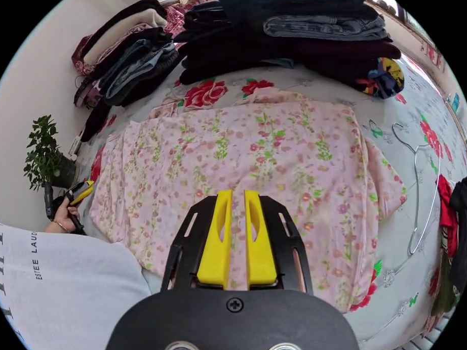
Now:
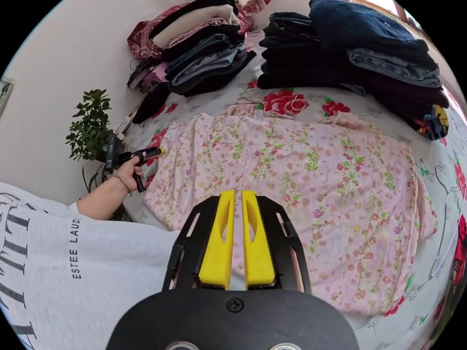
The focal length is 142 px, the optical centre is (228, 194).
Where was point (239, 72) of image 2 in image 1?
[170, 72]
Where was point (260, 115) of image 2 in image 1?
[180, 112]
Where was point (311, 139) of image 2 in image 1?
[223, 124]
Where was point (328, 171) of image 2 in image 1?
[240, 155]
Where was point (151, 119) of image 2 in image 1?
[96, 135]
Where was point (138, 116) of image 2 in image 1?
[85, 133]
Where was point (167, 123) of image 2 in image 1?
[107, 136]
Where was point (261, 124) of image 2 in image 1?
[175, 121]
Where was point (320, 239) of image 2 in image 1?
[238, 232]
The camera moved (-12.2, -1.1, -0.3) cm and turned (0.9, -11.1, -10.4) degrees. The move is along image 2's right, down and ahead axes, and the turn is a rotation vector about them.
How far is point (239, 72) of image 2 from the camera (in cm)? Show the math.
Match in image 1: (170, 72)
Lens distortion: too large to triangulate
Estimated depth ≈ 55.2 cm
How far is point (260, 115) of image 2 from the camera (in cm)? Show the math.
Match in image 1: (180, 112)
Lens distortion: too large to triangulate
Estimated depth ≈ 39.3 cm
